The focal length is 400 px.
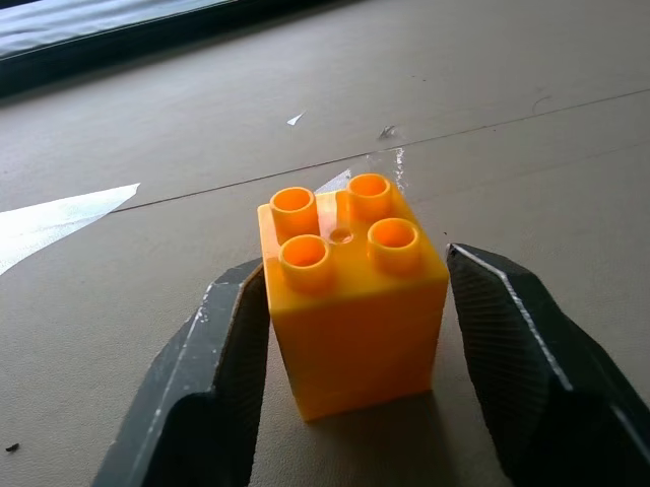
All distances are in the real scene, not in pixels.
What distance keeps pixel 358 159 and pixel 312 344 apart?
0.377ft

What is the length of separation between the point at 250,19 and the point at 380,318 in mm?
339

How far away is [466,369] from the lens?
9.7 centimetres

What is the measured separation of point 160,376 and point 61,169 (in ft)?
0.634

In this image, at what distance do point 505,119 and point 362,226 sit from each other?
0.440ft

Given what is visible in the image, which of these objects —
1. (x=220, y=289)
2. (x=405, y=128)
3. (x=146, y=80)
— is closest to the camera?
(x=220, y=289)

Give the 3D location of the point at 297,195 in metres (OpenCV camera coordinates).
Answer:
(-0.006, -0.011, 0.091)

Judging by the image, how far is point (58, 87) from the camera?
0.294 m

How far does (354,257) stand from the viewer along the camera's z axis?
0.263 feet

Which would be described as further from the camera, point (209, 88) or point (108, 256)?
point (209, 88)

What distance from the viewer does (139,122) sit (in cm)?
23.7

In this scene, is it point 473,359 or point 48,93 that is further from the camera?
point 48,93

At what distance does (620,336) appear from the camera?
0.097 meters

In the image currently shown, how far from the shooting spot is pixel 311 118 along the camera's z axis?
0.209 meters

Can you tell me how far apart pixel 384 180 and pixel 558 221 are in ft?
0.247

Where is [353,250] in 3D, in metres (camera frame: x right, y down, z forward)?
(0.006, 0.001, 0.082)

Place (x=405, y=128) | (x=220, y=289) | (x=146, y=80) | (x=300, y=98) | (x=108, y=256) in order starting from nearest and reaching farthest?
(x=220, y=289) → (x=108, y=256) → (x=405, y=128) → (x=300, y=98) → (x=146, y=80)

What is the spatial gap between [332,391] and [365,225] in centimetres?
3.9

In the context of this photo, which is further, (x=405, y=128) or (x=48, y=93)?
(x=48, y=93)

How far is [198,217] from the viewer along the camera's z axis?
6.31 inches

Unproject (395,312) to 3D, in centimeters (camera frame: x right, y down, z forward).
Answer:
(1.3, 1.3, 7.7)

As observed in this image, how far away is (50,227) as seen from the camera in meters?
0.170

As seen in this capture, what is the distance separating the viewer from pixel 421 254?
7.8 centimetres
